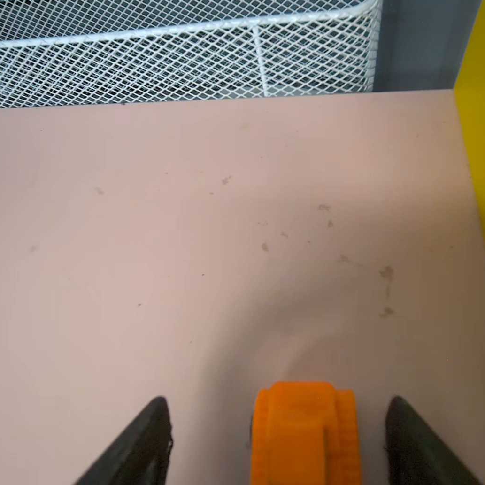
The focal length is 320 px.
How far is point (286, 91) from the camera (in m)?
0.193
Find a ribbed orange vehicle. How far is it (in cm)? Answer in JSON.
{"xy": [304, 446], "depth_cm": 6.9}
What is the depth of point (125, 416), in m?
0.111
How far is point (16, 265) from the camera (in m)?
0.155
